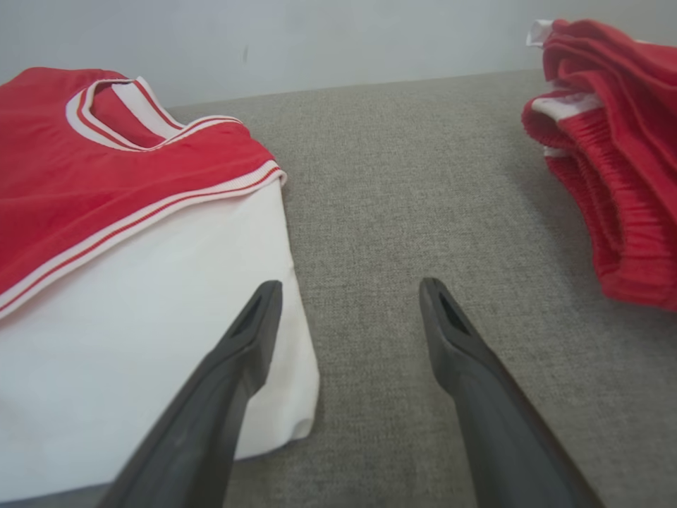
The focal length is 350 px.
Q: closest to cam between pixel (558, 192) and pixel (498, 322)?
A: Pixel (498, 322).
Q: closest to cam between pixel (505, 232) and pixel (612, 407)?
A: Pixel (612, 407).
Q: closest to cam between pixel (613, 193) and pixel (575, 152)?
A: Pixel (613, 193).
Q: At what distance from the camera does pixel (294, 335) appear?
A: About 11.6 cm.
